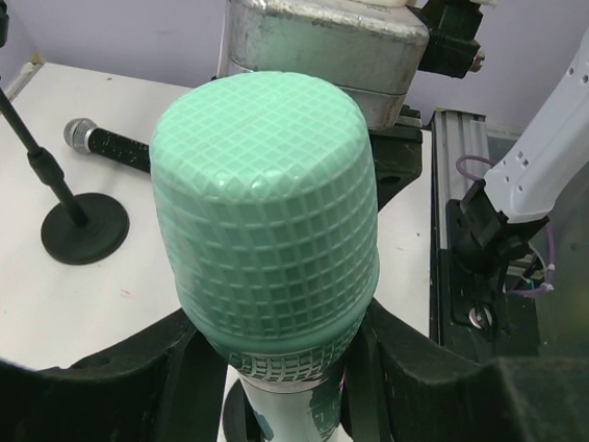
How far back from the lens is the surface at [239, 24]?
Approx. 0.081 meters.
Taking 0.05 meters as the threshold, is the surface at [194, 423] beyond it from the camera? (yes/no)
Yes.
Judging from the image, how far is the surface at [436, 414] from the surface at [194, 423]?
Approx. 0.068 meters.
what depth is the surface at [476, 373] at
Approx. 0.039 meters.
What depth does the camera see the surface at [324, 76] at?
Approx. 0.088 meters.
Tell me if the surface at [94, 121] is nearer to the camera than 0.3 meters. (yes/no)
No.
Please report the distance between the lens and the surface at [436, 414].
Approx. 0.047 meters.
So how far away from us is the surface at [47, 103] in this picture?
Approx. 0.692 meters.
